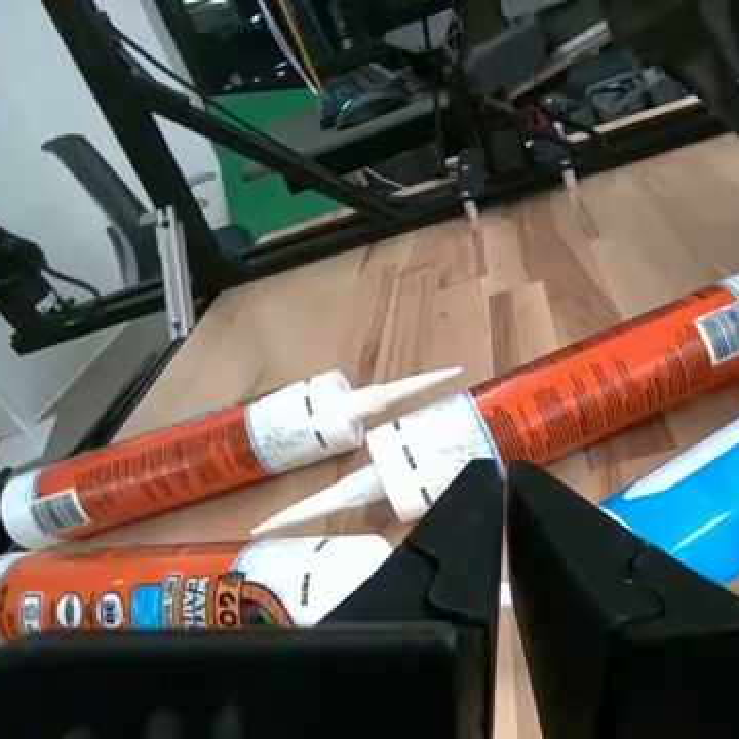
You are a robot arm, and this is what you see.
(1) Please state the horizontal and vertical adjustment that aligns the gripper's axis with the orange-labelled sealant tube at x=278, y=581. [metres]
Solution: 0.078 m left; 0.117 m down
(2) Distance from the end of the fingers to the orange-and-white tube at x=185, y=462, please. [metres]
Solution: 0.334 m
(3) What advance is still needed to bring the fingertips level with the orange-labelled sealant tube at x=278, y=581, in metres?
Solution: 0.125 m
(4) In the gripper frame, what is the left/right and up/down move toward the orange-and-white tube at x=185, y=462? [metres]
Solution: 0.166 m left; 0.135 m down
